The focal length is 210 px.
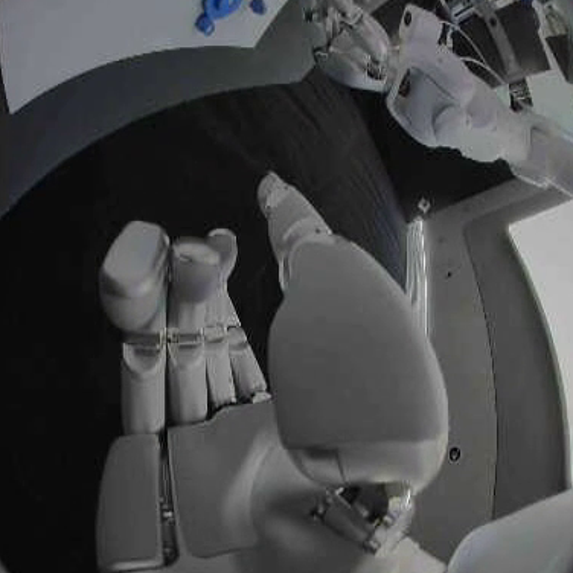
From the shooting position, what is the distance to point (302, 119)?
1165 mm

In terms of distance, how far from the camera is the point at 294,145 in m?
1.079

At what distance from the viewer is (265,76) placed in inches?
16.50

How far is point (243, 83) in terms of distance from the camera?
373mm

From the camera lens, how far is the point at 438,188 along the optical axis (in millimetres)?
2238

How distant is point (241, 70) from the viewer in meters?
0.325

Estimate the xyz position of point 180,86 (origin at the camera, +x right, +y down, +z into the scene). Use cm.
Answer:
(-16.6, -26.0, 23.9)

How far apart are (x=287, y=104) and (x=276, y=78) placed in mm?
759

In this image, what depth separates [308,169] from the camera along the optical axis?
1.139 metres

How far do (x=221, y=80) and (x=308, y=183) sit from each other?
86.9 cm

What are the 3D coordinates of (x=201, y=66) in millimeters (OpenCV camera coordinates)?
(-130, -284, 235)

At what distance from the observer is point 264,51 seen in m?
0.312

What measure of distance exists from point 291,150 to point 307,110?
0.414 m

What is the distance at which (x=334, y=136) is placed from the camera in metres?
1.426

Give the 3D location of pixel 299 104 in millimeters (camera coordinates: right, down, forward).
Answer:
(103, -979, 1168)
